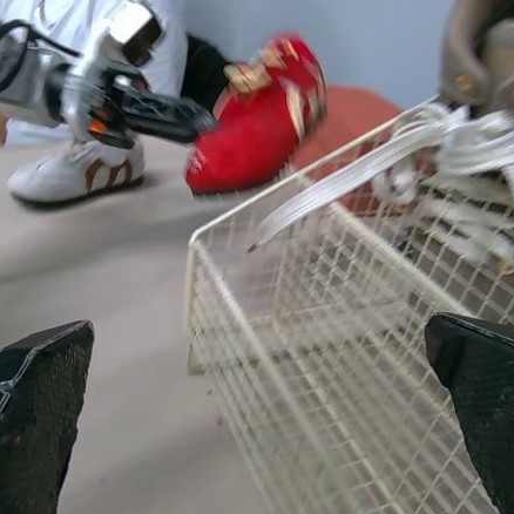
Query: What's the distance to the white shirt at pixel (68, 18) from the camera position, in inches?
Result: 30.2 inches.
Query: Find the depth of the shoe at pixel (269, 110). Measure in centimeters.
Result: It's about 30.9 centimeters away.
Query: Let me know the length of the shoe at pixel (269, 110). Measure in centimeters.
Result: 12.9 centimeters.
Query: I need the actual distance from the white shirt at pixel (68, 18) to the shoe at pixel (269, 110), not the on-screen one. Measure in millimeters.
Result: Roughly 639 millimeters in a straight line.
